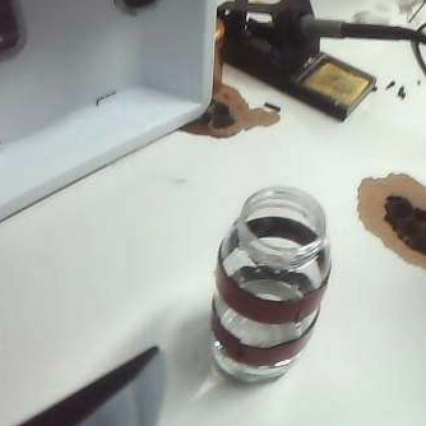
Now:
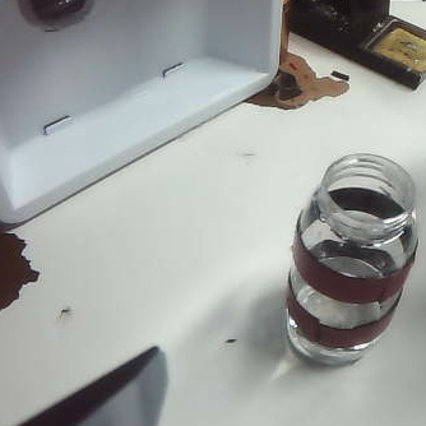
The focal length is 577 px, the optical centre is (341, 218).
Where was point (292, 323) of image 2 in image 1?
[217, 343]
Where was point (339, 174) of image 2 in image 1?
[257, 205]
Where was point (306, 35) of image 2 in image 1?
[241, 66]
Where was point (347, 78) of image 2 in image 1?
[278, 109]
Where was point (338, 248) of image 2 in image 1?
[255, 273]
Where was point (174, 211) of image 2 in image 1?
[104, 236]
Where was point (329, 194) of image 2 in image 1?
[247, 224]
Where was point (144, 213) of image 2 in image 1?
[75, 239]
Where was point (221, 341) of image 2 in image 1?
hidden
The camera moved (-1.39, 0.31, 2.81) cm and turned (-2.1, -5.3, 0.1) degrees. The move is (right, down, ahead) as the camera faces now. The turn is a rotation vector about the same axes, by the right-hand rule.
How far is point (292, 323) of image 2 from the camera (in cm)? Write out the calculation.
Same point in image 1: (217, 343)
Lens distortion: small
Without the rotation = (217, 343) rotated by (2.1, 5.3, -0.1) degrees = (273, 319)
Parallax in x = 273 - 292 = -19 px
Pixels from centre = 273 - 341 = -68 px
Depth = (focal length * move right - pixels from centre * move ahead) / parallax = (577 * (-1.39) - (-68) * 2.81) / (-19) = (-802.03 - (-191.08)) / (-19) = -610.95 / (-19) = 32.2 cm
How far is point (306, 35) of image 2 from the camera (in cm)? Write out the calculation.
Same point in image 1: (241, 66)
Lens distortion: small
Without the rotation = (241, 66) rotated by (2.1, 5.3, -0.1) degrees = (294, 45)
Parallax in x = 294 - 306 = -12 px
Pixels from centre = 294 - 341 = -47 px
Depth = (focal length * move right - pixels from centre * move ahead) / parallax = (577 * (-1.39) - (-47) * 2.81) / (-12) = (-802.03 - (-132.07)) / (-12) = -669.96 / (-12) = 55.8 cm
